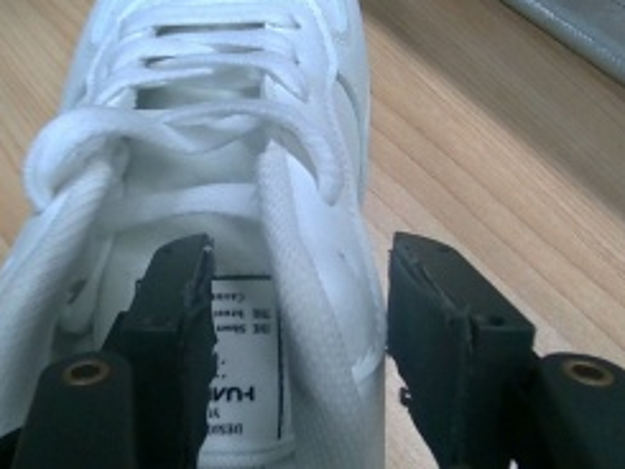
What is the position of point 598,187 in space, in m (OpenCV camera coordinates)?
(0.100, -0.017, 0.207)

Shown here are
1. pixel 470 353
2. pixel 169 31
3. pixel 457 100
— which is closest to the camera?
pixel 470 353

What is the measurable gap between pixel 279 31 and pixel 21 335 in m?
0.092

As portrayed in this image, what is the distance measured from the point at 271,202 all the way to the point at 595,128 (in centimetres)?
16.8

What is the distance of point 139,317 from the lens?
74 millimetres

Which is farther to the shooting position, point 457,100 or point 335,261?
point 457,100

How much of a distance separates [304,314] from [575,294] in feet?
0.456

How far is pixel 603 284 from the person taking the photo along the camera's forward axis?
19.4 centimetres

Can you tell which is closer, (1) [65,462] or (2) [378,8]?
(1) [65,462]

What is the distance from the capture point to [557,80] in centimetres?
22.4

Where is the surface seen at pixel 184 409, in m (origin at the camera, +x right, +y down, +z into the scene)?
(-0.017, 0.023, 0.073)

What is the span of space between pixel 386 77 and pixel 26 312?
17.5 cm

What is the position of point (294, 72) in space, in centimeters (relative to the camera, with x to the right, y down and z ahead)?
(-0.4, -3.4, 11.9)

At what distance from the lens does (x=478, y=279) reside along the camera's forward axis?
0.088 meters

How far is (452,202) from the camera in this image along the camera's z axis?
0.204m

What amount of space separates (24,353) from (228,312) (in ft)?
0.131

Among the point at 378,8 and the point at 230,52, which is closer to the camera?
the point at 230,52

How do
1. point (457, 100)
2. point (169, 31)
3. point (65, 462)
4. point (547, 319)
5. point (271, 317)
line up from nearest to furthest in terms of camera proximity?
point (65, 462) < point (271, 317) < point (169, 31) < point (547, 319) < point (457, 100)

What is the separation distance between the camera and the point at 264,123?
11.0cm

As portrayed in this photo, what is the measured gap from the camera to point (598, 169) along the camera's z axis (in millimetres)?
210

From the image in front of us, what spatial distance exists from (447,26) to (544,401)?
19.6cm

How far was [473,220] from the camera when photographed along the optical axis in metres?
0.201

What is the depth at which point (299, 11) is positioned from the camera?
5.75 inches
